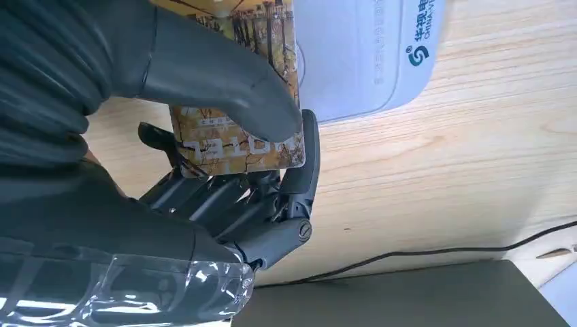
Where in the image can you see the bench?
[442, 163]

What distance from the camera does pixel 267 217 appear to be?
13.0 cm

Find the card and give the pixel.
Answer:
(238, 129)

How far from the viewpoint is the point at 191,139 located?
0.397ft

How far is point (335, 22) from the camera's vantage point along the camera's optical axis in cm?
13.2

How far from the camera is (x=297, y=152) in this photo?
0.128 meters

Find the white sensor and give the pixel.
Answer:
(360, 55)

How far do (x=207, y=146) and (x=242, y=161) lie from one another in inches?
0.61

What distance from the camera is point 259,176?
14.0cm

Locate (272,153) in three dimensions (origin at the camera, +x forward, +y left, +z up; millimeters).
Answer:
(126, 7, 5)

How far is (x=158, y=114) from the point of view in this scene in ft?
0.677

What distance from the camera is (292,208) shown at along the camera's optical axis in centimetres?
13.2

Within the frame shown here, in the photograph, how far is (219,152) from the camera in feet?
0.406

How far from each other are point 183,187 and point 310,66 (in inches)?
3.31

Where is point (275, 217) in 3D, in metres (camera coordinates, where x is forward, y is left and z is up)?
(0.130, 0.006, -0.023)
